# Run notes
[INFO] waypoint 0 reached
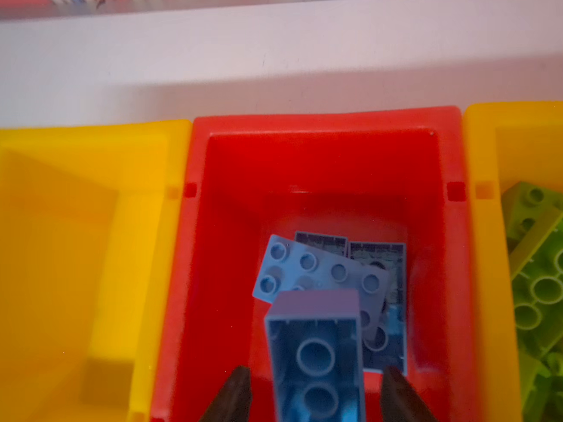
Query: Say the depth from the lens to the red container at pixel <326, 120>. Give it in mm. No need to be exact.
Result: 127 mm
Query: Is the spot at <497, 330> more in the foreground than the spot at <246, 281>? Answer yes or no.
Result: Yes
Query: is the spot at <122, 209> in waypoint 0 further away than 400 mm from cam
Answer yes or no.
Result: No
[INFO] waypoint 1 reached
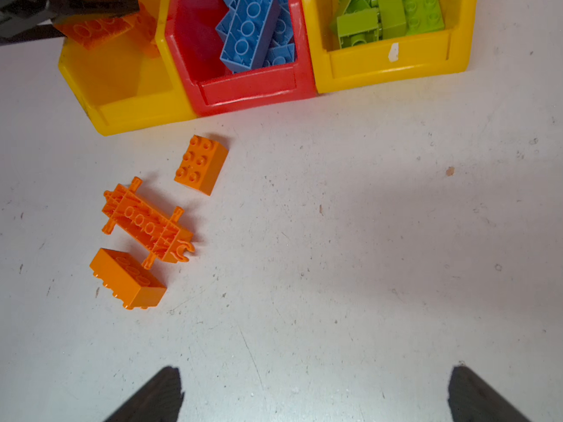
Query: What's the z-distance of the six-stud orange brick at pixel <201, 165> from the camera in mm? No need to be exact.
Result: 286 mm
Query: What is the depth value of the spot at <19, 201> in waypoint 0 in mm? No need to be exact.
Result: 183 mm
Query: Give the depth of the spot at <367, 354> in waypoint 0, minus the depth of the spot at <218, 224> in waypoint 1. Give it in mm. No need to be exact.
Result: -145 mm
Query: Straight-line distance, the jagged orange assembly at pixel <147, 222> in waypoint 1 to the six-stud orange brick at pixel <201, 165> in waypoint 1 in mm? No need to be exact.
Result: 71 mm
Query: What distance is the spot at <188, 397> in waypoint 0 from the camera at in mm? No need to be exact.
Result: 125 mm
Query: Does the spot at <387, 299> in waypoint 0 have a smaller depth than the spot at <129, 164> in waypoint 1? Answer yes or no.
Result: Yes
